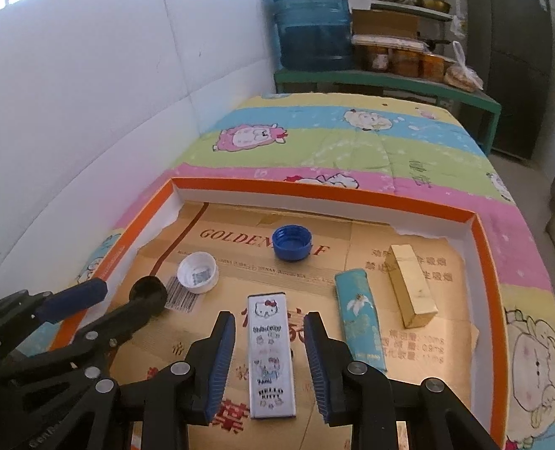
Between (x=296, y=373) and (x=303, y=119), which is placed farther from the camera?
(x=303, y=119)

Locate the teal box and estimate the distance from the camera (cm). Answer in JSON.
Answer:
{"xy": [360, 321], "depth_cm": 14.0}

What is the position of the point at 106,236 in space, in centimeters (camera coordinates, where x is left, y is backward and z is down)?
(20.2, -25.8, 0.9)

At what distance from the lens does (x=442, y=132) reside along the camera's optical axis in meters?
0.372

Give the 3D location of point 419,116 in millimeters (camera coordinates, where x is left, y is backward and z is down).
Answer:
(-281, -427, -223)

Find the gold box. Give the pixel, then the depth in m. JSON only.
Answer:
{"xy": [410, 285], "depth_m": 0.148}

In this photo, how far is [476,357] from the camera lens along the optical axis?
0.117 metres

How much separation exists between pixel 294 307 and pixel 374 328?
54mm

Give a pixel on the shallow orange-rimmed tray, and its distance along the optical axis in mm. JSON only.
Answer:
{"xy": [481, 233], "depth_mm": 159}

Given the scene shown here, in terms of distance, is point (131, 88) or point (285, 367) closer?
point (285, 367)

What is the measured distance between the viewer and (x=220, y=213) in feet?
0.824

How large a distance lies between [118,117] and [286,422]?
36.1 centimetres

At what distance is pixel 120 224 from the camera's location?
0.274 metres

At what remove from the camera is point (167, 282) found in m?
0.187

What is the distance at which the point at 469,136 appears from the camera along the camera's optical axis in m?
0.369

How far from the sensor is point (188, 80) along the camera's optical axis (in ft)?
1.275

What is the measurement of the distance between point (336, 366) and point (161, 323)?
0.138 metres

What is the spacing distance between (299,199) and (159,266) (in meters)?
0.134

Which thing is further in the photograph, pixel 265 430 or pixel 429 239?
pixel 429 239

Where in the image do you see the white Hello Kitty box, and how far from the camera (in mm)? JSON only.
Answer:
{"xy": [271, 355], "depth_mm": 132}

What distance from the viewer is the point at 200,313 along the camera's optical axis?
16.6 centimetres
